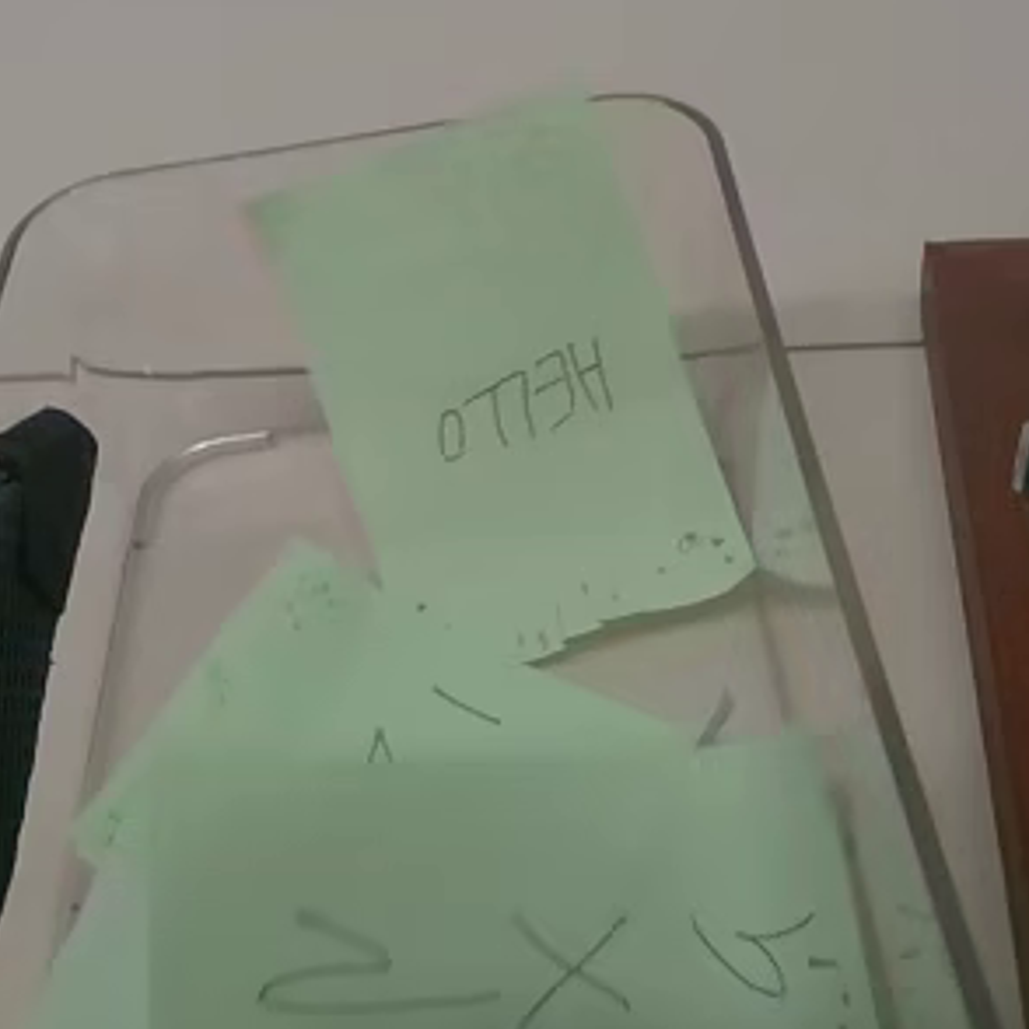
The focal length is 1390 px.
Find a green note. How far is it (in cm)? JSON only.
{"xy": [509, 379], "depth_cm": 20.6}
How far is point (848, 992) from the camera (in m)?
0.154
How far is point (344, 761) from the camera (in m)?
0.186
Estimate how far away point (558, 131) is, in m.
0.203
